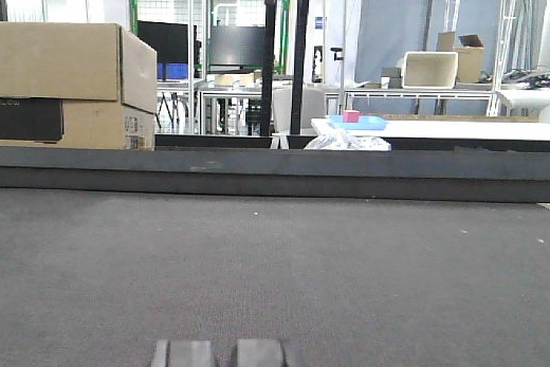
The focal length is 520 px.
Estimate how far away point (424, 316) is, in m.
0.506
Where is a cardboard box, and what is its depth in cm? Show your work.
Position in the image: (67, 85)
Endpoints: (19, 145), (21, 23)
Size in the image = √((21 − 19)² + (145 − 23)²) = 122 px
Physical size ≈ 20.9 cm
Depth = focal length × physical size / size in the image = 520 × 20.9 / 122 = 89.1 cm
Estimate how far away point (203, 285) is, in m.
0.574
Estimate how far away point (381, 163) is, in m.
0.882
